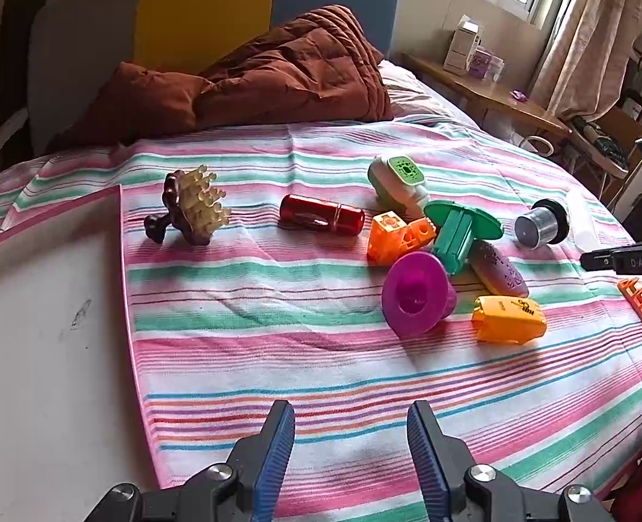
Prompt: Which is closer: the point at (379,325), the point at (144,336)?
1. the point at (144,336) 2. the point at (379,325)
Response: 1

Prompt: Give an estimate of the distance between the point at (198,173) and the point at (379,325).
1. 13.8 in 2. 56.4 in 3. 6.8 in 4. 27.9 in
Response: 3

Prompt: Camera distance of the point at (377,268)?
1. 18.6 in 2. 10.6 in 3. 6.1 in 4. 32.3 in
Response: 2

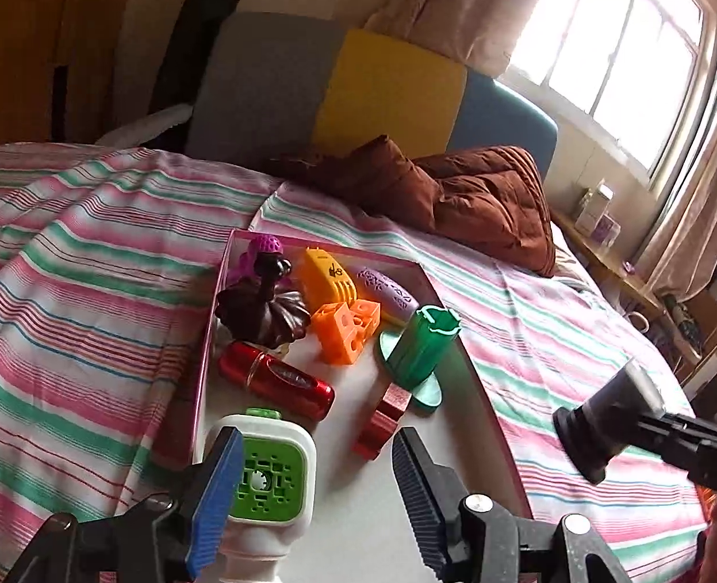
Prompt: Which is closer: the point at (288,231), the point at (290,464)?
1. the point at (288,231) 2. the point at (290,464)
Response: 2

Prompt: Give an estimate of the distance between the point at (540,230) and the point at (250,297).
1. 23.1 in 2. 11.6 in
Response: 1

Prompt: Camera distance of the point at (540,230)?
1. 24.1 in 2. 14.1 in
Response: 1

